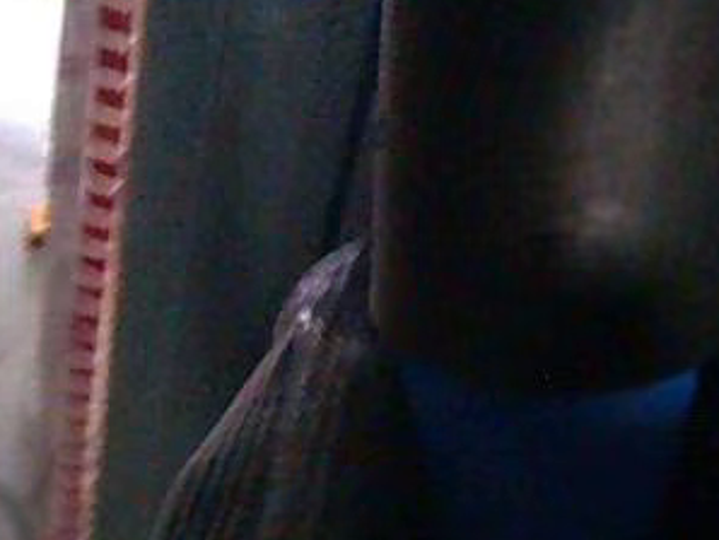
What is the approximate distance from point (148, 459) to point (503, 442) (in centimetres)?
54.9

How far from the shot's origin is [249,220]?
49.3cm

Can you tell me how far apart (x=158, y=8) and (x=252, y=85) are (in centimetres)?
5.5

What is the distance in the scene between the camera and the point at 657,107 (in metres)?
0.06

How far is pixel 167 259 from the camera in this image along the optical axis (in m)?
0.50

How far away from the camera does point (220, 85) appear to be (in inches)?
17.67

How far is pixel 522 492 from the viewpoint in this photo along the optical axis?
0.07 meters

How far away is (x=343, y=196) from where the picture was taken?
1.572 feet

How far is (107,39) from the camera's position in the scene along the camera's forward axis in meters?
0.43

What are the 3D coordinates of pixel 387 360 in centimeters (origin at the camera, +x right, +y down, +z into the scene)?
(0.2, 0.6, 6.7)

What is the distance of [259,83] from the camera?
450 millimetres

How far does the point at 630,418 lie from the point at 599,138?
1.8 cm

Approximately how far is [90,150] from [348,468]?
1.406 ft

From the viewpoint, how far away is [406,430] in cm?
6.6

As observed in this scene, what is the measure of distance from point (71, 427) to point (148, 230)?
0.489 ft

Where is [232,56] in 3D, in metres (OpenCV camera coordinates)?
(-0.056, -0.096, 0.441)

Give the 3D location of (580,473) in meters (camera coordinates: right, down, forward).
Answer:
(0.014, 0.013, 0.064)

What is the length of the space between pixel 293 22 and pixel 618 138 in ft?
1.29
